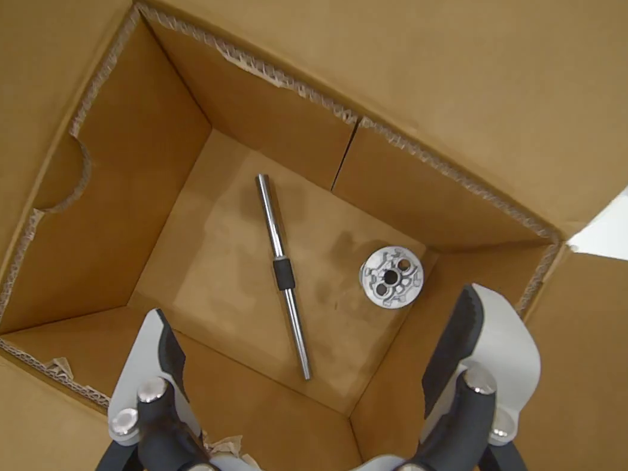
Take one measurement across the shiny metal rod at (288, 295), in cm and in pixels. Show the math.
Actual size: about 22.4 cm
Edges: (260, 174), (308, 379)
Apparent size = sqrt((308 - 260)^2 + (379 - 174)^2) = 211 px
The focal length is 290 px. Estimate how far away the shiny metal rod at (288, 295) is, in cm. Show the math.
Distance from the camera = focal length * actual size / apparent size = 290 * 22.4 / 211 = 30.8 cm
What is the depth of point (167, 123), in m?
0.233
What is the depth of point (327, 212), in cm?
31.9
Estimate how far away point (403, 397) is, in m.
0.252
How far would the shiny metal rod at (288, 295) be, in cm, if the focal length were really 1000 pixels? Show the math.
Distance from the camera = focal length * actual size / apparent size = 1000 * 22.4 / 211 = 106.2 cm
